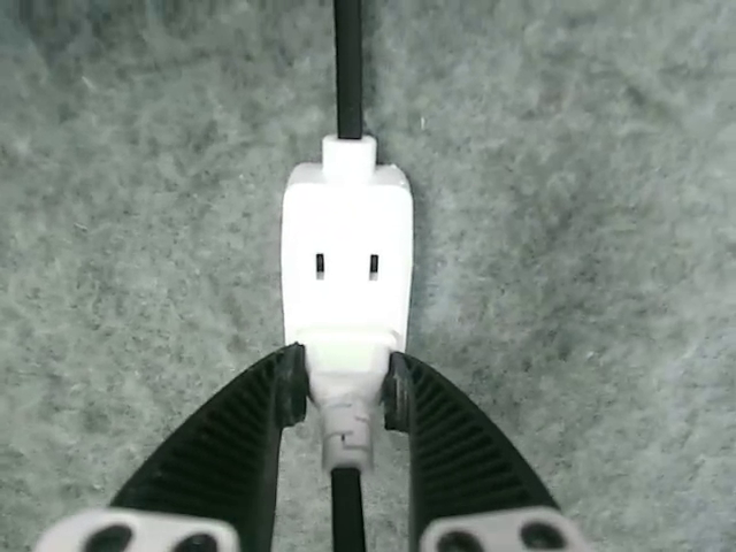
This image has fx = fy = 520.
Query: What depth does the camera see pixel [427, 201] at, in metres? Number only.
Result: 0.114
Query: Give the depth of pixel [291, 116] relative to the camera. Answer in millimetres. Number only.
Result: 107
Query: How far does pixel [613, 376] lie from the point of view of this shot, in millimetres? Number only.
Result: 131
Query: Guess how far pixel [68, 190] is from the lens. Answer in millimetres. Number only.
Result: 117
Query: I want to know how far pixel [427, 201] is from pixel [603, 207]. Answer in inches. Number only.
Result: 1.5
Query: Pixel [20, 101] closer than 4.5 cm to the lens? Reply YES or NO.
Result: NO
